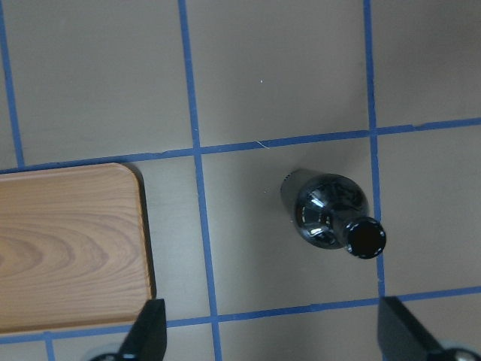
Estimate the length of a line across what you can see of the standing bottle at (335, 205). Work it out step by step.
True size ≈ 7.2 cm
Edges: (324, 248), (343, 176)
Size in pixels = √((343 − 324)² + (248 − 176)²) = 74 px
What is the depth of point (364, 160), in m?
0.479
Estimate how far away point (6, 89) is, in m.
0.467
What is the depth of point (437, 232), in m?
0.490
